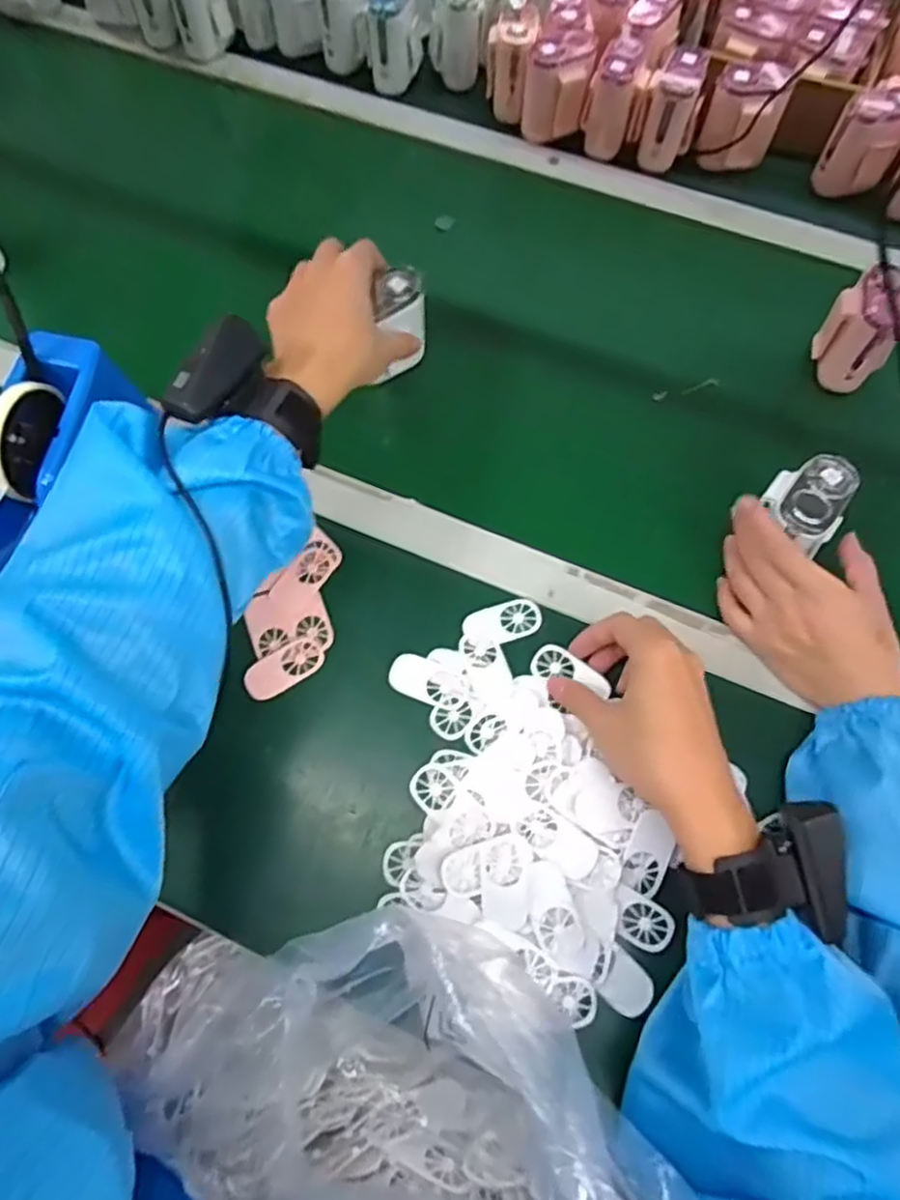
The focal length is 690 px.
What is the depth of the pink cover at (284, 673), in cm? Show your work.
Endpoints: (245, 690), (324, 647)
Physical span ≈ 6.5 cm
Span in pixels = √((324 - 245)² + (690 - 647)²) = 90 px
Distance = focal length × physical span / span in pixels = 690 × 6.5 / 90 = 49.8 cm
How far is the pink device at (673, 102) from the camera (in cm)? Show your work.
Endpoints: (683, 48), (658, 175)
Physical span ≈ 12.9 cm
Span in pixels = √((683 - 658)² + (175 - 48)²) = 129 px
Distance = focal length × physical span / span in pixels = 690 × 12.9 / 129 = 69.0 cm
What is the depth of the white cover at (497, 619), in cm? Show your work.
Endpoints: (463, 636), (540, 611)
Physical span ≈ 6.1 cm
Span in pixels = √((540 - 463)² + (636 - 611)²) = 81 px
Distance = focal length × physical span / span in pixels = 690 × 6.1 / 81 = 52.0 cm
